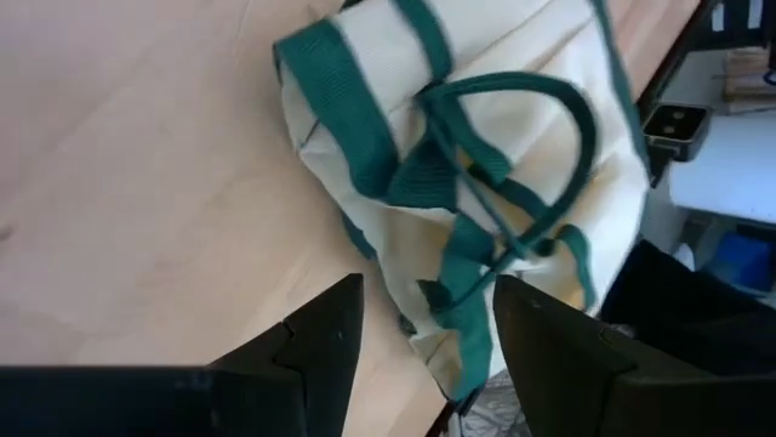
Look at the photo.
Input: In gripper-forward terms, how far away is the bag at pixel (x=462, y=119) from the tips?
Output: Something like 2.1 inches.
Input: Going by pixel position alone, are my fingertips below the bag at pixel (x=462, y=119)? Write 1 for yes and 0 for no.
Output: 1.
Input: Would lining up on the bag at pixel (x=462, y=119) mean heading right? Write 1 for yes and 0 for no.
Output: 1
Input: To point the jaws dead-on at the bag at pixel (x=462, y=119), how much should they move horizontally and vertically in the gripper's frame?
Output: It's 0.6 inches to the right and 1.6 inches up.
